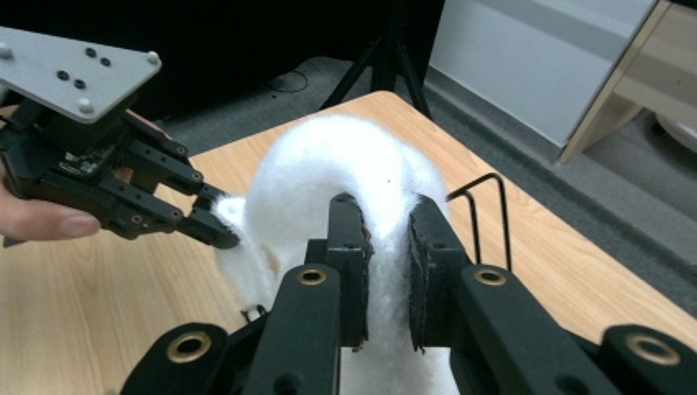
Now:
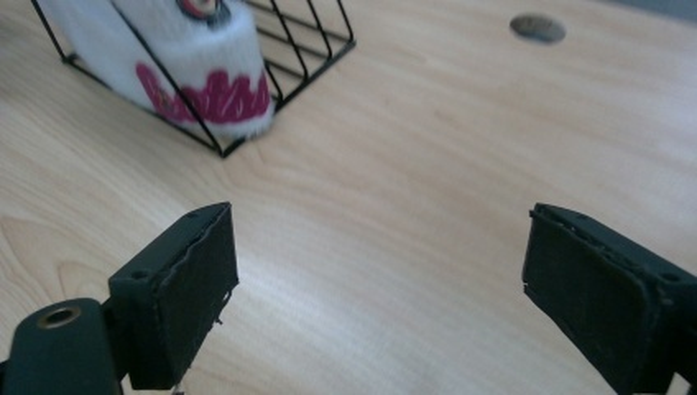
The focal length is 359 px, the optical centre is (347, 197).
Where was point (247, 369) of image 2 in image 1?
out of view
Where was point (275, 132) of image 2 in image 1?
out of view
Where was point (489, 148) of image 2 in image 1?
out of view
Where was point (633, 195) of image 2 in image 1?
out of view
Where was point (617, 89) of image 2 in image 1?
out of view
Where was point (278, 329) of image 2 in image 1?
out of view
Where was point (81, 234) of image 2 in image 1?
out of view
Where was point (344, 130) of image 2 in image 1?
out of view
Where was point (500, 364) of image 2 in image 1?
out of view
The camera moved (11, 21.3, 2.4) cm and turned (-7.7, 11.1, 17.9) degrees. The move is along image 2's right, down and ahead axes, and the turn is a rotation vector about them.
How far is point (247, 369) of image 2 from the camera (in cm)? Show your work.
In image 1: out of view, so can't triangulate
Estimated depth ≈ 16.6 cm
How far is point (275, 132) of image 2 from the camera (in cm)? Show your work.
In image 1: out of view, so can't triangulate
Estimated depth ≈ 25.2 cm
